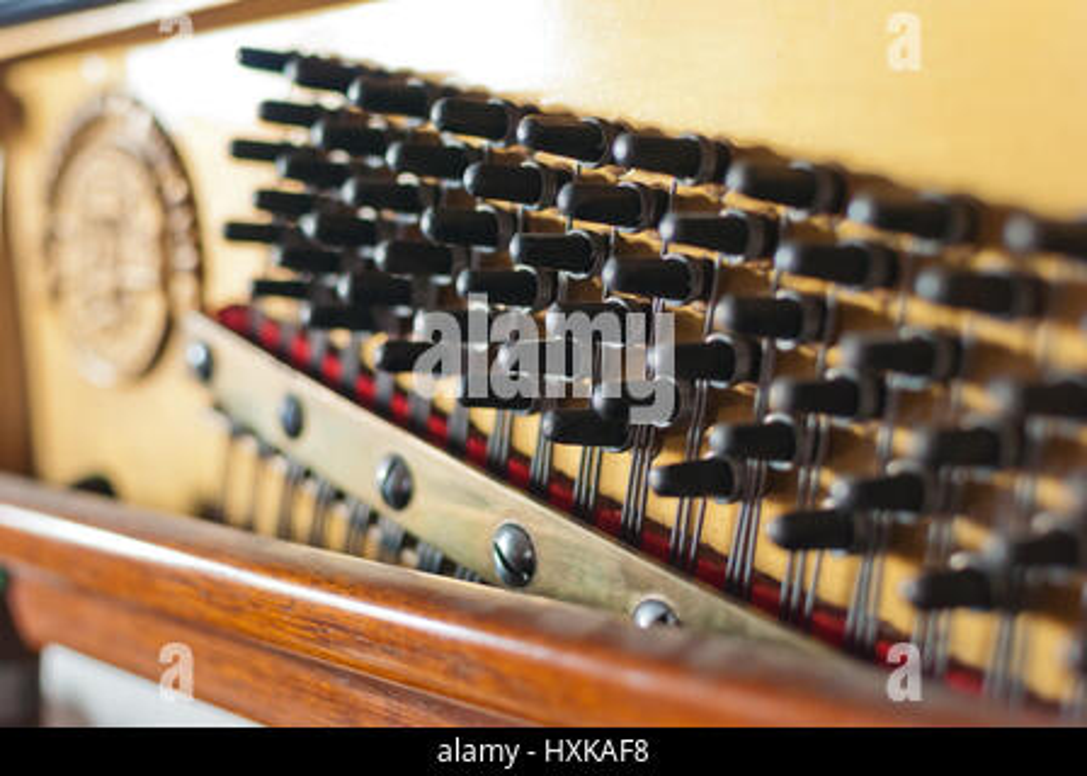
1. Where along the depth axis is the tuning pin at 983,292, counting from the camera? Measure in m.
0.419
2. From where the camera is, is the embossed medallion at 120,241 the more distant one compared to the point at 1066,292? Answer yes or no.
Yes
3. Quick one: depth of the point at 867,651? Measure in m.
0.460
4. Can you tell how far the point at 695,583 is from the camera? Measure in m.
0.479
